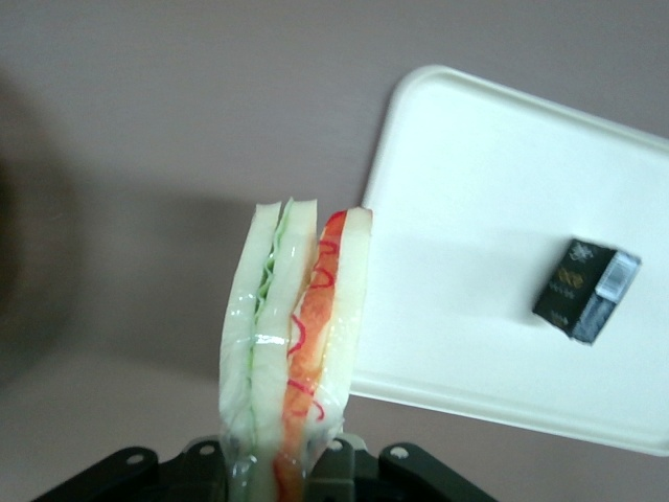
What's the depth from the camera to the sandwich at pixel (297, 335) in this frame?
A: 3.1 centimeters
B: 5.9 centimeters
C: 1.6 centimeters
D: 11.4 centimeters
D: 11.4 centimeters
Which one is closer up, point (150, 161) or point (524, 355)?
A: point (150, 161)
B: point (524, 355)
A: point (150, 161)
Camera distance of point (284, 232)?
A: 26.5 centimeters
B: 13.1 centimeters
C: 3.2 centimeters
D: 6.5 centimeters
B: 13.1 centimeters
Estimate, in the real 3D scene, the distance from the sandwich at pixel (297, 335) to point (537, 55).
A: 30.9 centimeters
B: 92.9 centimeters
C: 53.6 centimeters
A: 30.9 centimeters
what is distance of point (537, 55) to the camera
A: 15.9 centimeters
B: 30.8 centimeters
B: 30.8 centimeters
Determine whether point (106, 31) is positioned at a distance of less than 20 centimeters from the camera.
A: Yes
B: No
B: No
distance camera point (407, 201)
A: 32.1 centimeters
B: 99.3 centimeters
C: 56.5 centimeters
A: 32.1 centimeters
